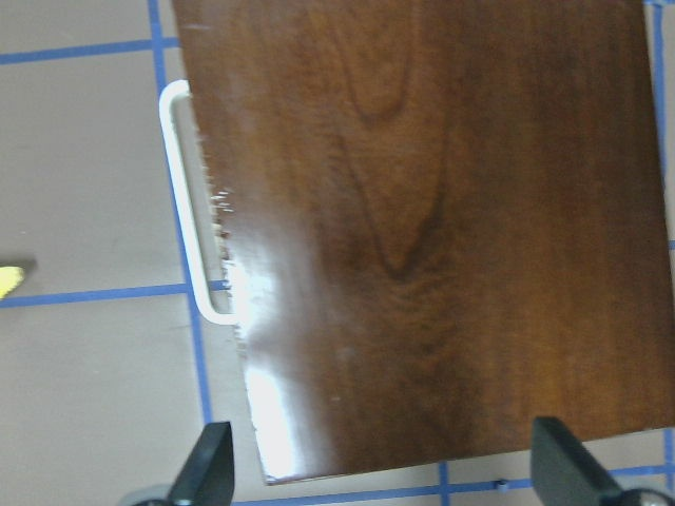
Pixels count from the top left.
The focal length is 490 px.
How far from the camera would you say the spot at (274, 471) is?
27.7 cm

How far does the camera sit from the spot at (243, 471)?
49.6 cm

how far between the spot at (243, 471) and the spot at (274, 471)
24.7 cm

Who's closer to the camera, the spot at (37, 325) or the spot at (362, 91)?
The spot at (362, 91)

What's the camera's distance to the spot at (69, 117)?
45.3 cm

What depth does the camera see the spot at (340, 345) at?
27.1 cm

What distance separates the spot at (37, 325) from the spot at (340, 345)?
35.6 cm

